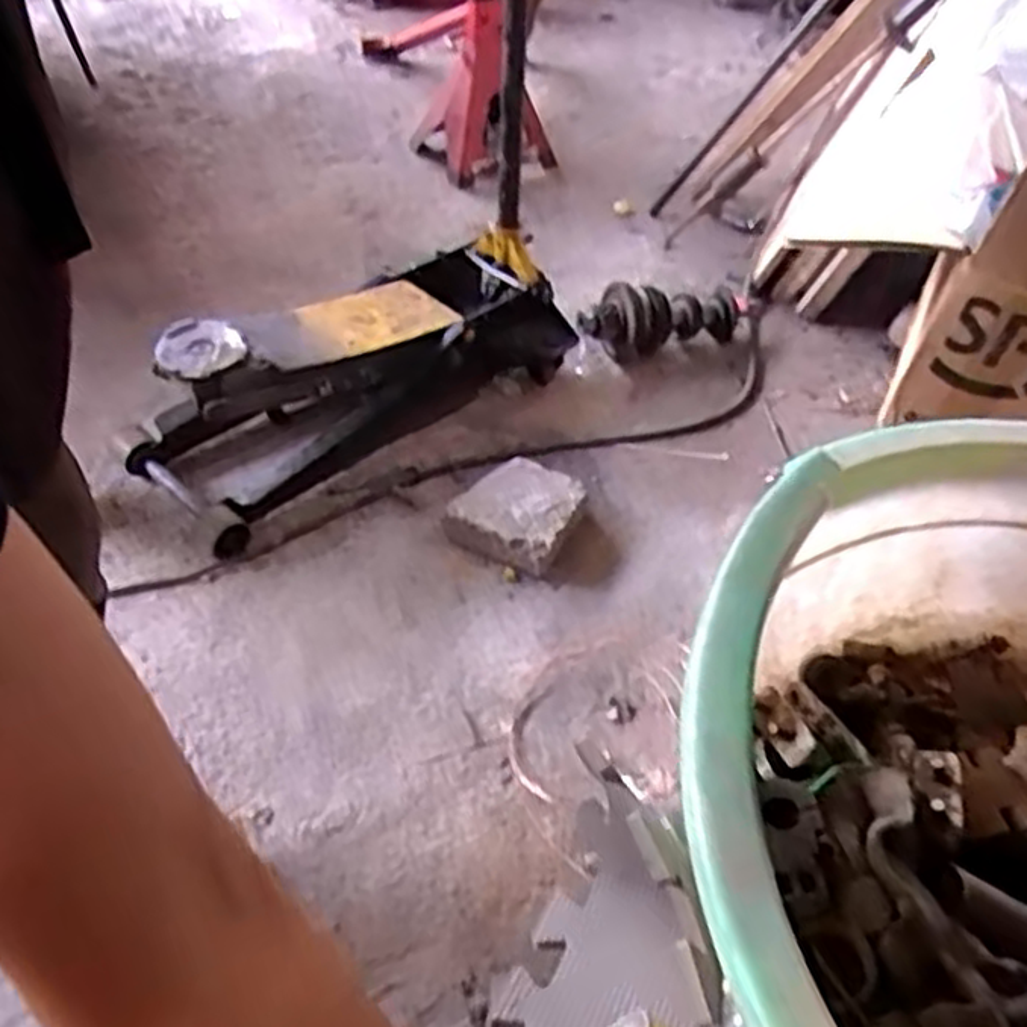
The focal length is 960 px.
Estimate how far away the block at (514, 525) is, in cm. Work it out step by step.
Endpoints: (450, 500), (561, 548)
True size: about 16.6 cm
Size in pixels = sqrt((561 - 450)^2 + (548 - 500)^2) = 121 px
Depth = focal length * true size / size in pixels = 960 * 16.6 / 121 = 131.7 cm
